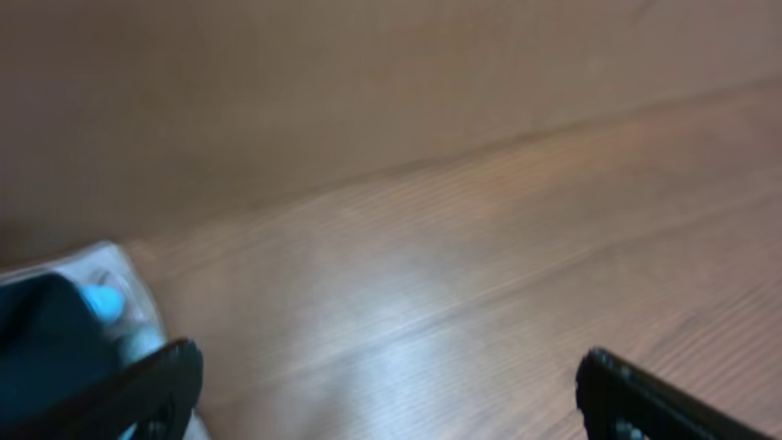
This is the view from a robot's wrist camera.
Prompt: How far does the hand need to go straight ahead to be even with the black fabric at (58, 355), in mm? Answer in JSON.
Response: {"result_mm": 89}

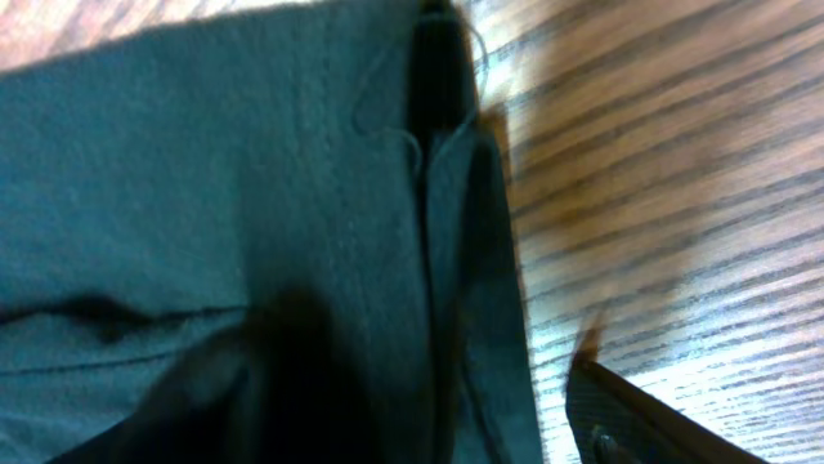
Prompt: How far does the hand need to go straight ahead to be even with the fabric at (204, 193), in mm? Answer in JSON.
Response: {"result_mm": 7}

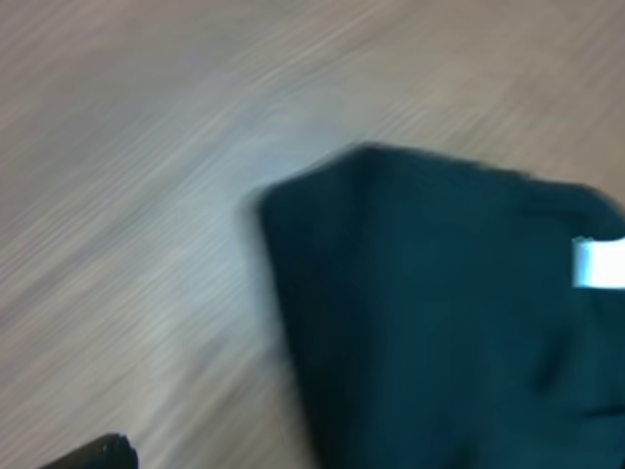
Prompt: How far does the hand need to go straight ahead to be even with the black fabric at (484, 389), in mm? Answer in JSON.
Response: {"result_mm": 182}

